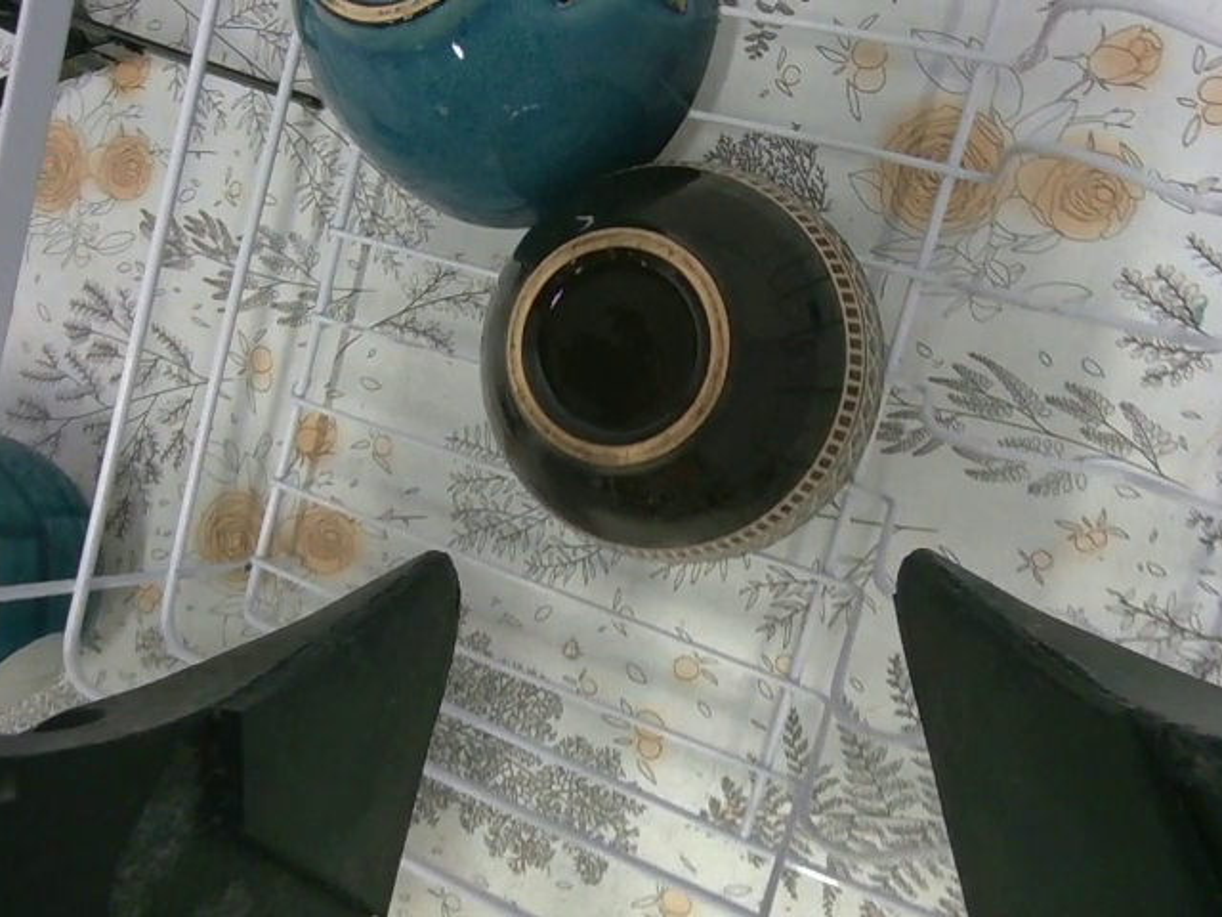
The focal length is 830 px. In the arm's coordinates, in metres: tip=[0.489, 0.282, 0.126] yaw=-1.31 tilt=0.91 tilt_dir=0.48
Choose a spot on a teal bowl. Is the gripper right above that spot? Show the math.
Teal bowl: pixel (501, 100)
Where the gripper would land: (743, 542)
Gap right in the picture ≈ -0.055 m
Gap up in the picture ≈ 0.110 m
Picture right, in the arm's axes = (cos(yaw), sin(yaw)) = (cos(-1.31), sin(-1.31)) = (0.258, -0.966)
Picture up, in the arm's axes = (-sin(yaw), cos(yaw)) = (0.966, 0.258)
Move = gap right · picture right + gap up · picture up = -0.055 · (0.258, -0.966) + 0.110 · (0.966, 0.258) = (0.092, 0.082) m
Goal = tip + move = (0.489, 0.282) + (0.092, 0.082) = (0.581, 0.364) m
Distance to move = √(0.092² + 0.082²) = 0.123 m
Lined up (within 0.02 m)? 0.123 ≥ 0.02, so no
